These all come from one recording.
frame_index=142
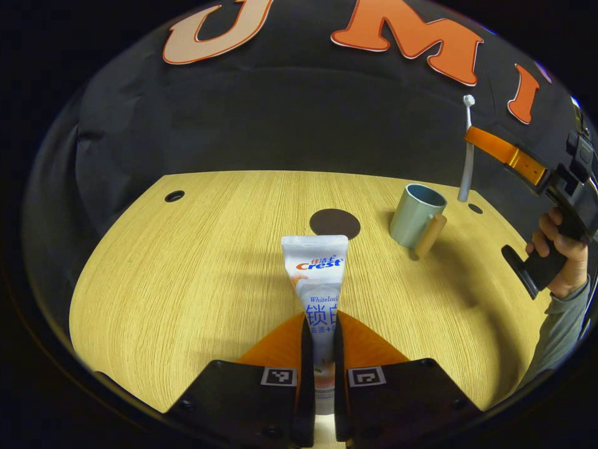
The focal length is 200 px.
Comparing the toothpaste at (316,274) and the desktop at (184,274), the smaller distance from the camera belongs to the toothpaste.
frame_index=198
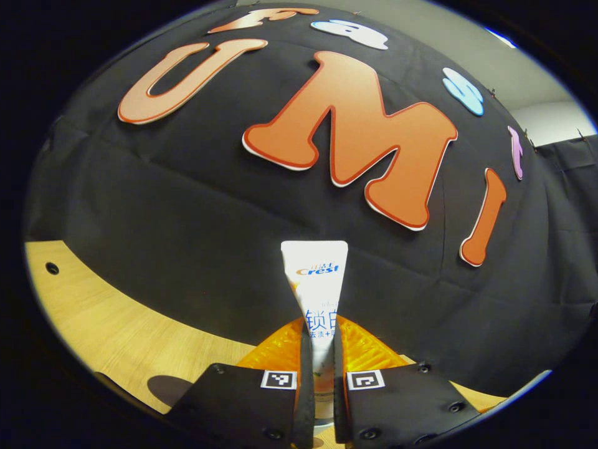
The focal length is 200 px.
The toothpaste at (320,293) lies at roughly 4.6 inches from the camera.
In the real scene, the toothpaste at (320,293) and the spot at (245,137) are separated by 11.5 inches, point to point.
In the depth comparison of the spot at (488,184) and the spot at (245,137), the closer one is the spot at (245,137).
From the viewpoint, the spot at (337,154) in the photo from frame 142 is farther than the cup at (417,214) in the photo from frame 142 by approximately 7.8 inches.
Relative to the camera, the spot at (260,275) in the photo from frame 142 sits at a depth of 11.3 inches.
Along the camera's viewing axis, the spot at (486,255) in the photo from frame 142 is 11.8 inches out.
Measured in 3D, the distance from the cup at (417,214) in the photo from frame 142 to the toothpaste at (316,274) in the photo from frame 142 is 10.2 inches.
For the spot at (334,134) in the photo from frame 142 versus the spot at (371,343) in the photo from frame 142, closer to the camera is the spot at (371,343) in the photo from frame 142.
